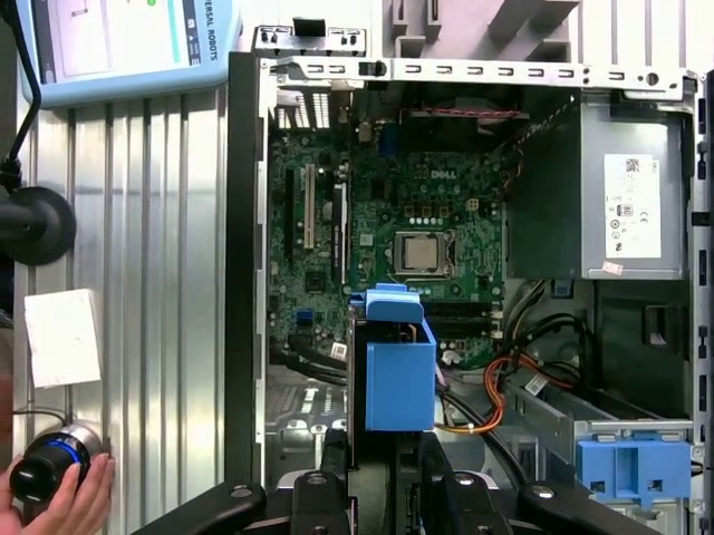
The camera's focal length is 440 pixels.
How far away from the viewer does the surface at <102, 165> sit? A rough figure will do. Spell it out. Four hundred sixty-seven millimetres
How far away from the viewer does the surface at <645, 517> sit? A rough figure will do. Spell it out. Three hundred eighteen millimetres
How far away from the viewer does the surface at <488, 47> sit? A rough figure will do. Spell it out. Four hundred eighty-one millimetres
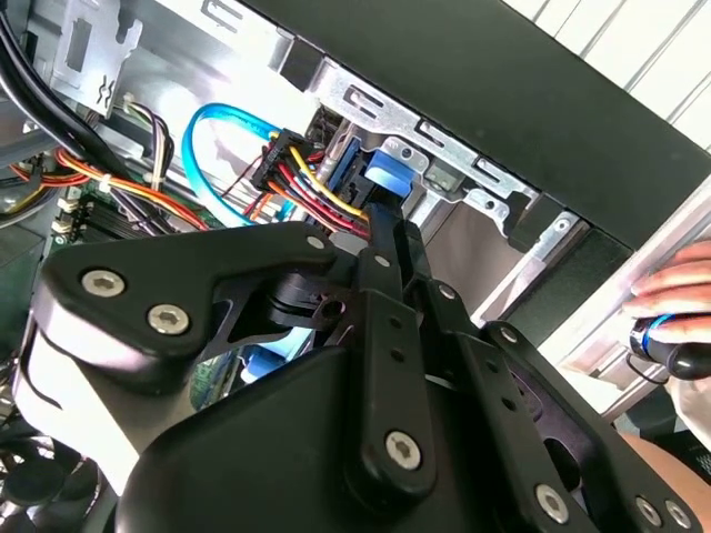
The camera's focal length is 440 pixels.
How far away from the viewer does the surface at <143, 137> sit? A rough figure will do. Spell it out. Three hundred four millimetres
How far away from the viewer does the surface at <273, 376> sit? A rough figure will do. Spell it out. Seventy-six millimetres
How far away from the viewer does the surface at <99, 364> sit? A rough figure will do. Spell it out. Sixty-eight millimetres
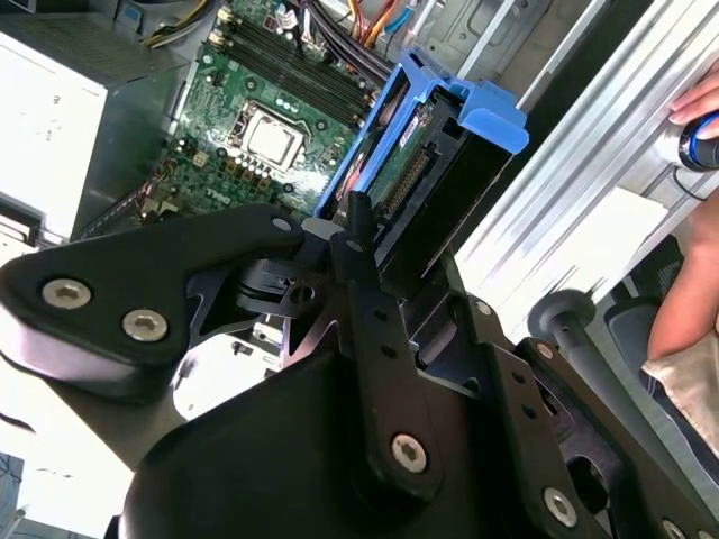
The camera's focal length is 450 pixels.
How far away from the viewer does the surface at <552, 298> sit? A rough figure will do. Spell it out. Five hundred thirty-eight millimetres
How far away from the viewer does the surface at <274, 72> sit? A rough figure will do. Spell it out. Four hundred three millimetres
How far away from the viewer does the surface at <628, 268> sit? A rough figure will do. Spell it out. Five hundred fourteen millimetres
